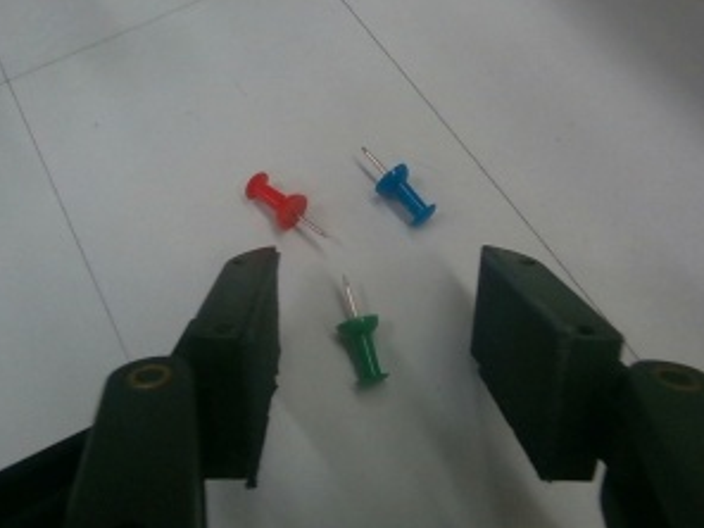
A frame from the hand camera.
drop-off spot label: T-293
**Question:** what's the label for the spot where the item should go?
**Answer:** the drop-off spot is labelled T-293.

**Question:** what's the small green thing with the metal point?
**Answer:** a green pushpin

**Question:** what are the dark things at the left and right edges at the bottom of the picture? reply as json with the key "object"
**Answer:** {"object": "gripper fingers"}

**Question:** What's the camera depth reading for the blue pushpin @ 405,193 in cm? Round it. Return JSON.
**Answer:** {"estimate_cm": 12}

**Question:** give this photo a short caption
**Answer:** three colorful items on a pale surface

